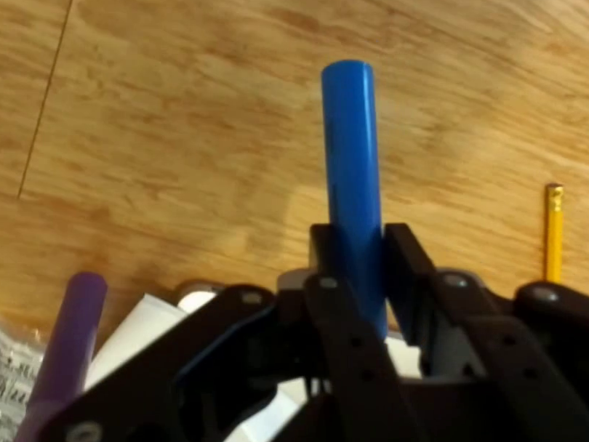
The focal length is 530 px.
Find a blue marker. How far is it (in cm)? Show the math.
Position in the image: (350, 134)
Endpoints: (328, 201), (379, 198)
Size in the image = sqrt((379 - 328)^2 + (201 - 198)^2) = 51 px
Actual size: about 1.6 cm
Distance from the camera = focal length * actual size / size in the image = 530 * 1.6 / 51 = 16.6 cm
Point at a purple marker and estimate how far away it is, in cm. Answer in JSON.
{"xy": [66, 352], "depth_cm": 20.3}
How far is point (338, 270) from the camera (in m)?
0.14
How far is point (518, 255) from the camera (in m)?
0.29
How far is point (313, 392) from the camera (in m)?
0.11
